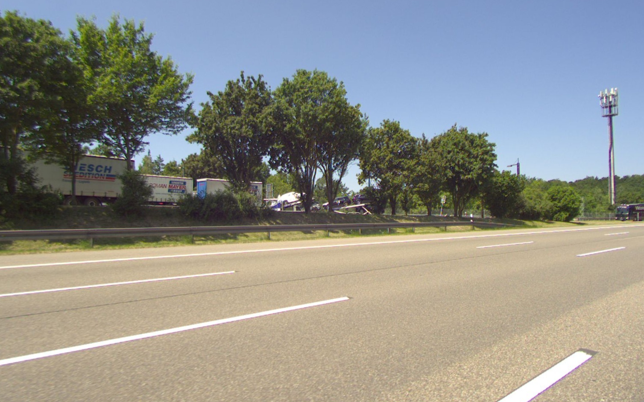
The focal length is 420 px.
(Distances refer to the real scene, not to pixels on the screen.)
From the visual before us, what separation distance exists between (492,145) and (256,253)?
38.4 m

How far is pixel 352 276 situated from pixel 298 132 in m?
21.5

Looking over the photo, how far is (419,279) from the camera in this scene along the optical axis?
30.4 ft

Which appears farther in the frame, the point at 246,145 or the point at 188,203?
the point at 246,145

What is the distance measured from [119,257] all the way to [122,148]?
1401 cm

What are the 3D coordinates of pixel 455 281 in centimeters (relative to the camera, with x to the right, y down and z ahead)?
(279, 164, 910)

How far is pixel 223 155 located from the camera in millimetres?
30019

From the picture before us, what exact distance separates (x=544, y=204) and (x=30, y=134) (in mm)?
57938

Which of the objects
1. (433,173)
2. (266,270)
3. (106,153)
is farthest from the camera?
(433,173)

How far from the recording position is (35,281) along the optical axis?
813cm

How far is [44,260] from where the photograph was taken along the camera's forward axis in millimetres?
11221

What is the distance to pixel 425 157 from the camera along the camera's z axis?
4181cm

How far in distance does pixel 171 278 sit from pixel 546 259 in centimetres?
1126

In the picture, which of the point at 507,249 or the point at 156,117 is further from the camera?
the point at 156,117

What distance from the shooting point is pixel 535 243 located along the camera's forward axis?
66.9 feet

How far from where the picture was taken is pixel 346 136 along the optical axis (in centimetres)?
3330

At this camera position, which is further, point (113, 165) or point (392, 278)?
point (113, 165)

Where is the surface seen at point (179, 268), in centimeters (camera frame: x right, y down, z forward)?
(-352, 161, 1025)

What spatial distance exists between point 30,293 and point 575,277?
1117 centimetres

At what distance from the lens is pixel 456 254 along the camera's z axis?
1464 centimetres

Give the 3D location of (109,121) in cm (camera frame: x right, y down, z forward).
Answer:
(-1302, -466, 2530)

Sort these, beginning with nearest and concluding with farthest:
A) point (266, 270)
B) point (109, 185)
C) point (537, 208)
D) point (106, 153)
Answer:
point (266, 270) < point (106, 153) < point (109, 185) < point (537, 208)

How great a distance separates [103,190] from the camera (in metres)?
29.8
